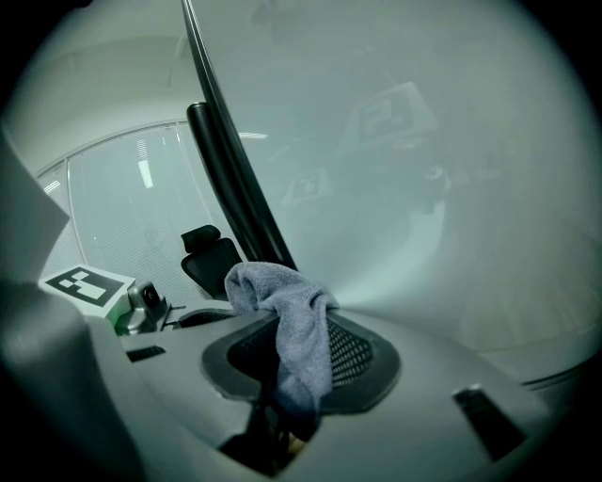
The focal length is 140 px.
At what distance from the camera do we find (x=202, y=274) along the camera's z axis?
89.3 centimetres

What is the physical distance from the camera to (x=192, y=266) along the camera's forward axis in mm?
854

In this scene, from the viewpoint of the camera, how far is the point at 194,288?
97.6 cm

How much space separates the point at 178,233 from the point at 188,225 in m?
0.112

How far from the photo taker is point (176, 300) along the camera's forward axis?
85.5 cm

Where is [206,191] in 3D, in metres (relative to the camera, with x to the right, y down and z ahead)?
(-0.875, -0.429, 1.137)

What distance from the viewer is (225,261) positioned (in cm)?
109.2

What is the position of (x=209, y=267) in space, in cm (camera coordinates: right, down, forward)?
(-69.5, 22.7, 95.4)

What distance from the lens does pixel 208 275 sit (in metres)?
0.924

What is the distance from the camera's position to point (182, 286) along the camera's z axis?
0.910 m

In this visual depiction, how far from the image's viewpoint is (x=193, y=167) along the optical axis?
105.2 cm

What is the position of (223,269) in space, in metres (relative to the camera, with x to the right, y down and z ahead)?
(-0.625, 0.257, 1.044)

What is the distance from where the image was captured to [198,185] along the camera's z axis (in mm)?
1082
